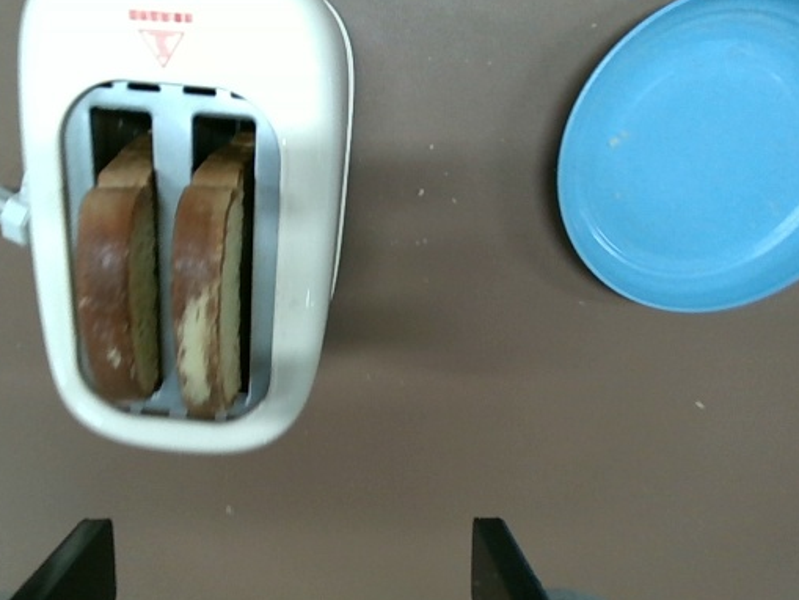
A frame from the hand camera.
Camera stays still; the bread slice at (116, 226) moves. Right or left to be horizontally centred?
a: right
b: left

a

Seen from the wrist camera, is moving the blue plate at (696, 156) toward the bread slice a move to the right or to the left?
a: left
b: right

a

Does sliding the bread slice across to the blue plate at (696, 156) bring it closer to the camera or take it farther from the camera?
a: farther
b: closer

a

